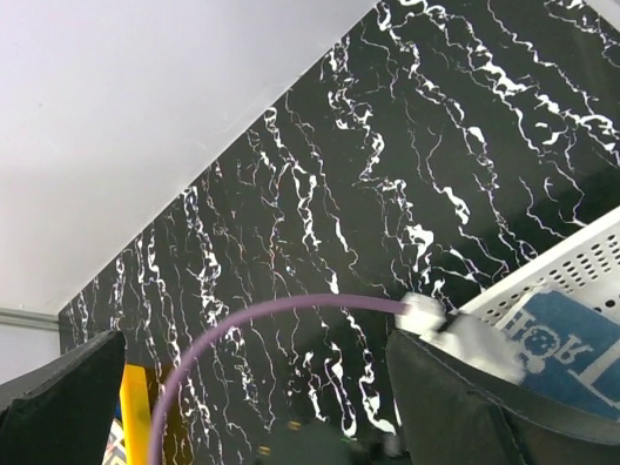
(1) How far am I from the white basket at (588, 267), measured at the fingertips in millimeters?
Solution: 363
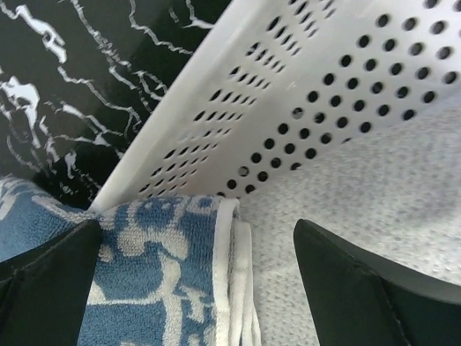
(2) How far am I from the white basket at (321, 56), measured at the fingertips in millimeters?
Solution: 113
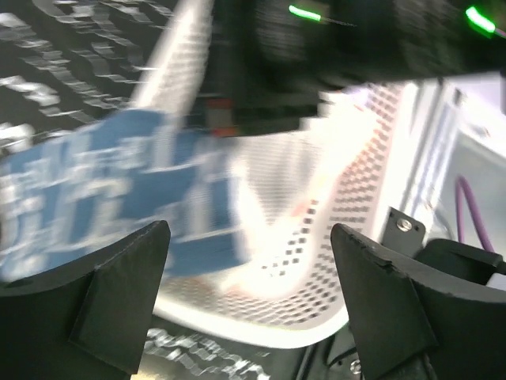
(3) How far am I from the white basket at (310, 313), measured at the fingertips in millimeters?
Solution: 162
